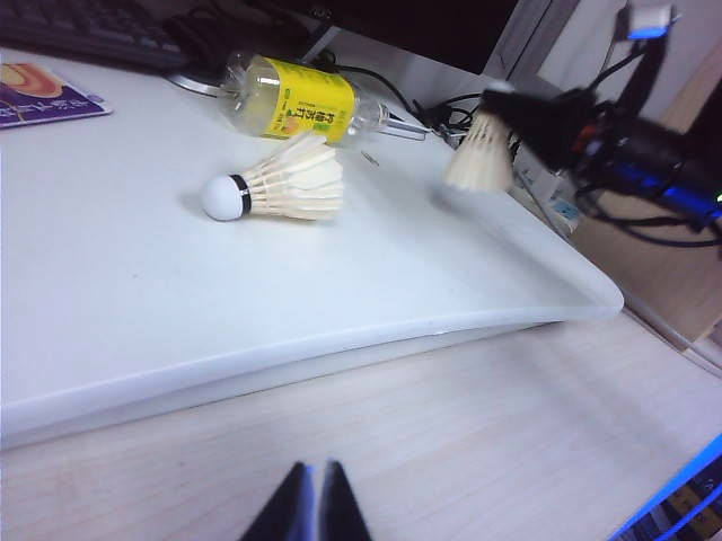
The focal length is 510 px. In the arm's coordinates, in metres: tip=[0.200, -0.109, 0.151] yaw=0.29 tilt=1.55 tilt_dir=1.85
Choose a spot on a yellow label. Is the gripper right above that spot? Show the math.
Yellow label: at (314, 102)
Where the gripper would land: below the image
Error right in the image ≈ -0.035 m
Error up in the image ≈ 0.402 m
Image right, in the arm's axes = (cos(yaw), sin(yaw)) = (cos(0.29), sin(0.29)) = (0.958, 0.286)
Image up, in the arm's axes = (-sin(yaw), cos(yaw)) = (-0.286, 0.958)
Move = error right × image right + error up × image up = -0.035 × (0.958, 0.286) + 0.402 × (-0.286, 0.958) = (-0.149, 0.375) m
Goal = tip + move = (0.200, -0.109) + (-0.149, 0.375) = (0.051, 0.266) m
Length of the move = √((-0.149)² + 0.375²) = 0.404 m
Lined up (within 0.02 m)? 0.404 ≥ 0.02, so no
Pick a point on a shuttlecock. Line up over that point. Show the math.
Shuttlecock: at (295, 183)
Where the gripper would land: below the image
Error right in the image ≈ -0.025 m
Error up in the image ≈ 0.249 m
Image right, in the arm's axes = (cos(yaw), sin(yaw)) = (cos(0.29), sin(0.29)) = (0.958, 0.286)
Image up, in the arm's axes = (-sin(yaw), cos(yaw)) = (-0.286, 0.958)
Move = error right × image right + error up × image up = -0.025 × (0.958, 0.286) + 0.249 × (-0.286, 0.958) = (-0.095, 0.231) m
Goal = tip + move = (0.200, -0.109) + (-0.095, 0.231) = (0.105, 0.122) m
Length of the move = √((-0.095)² + 0.231²) = 0.250 m
Lined up to begin with (within 0.02 m)? 0.250 ≥ 0.02, so no
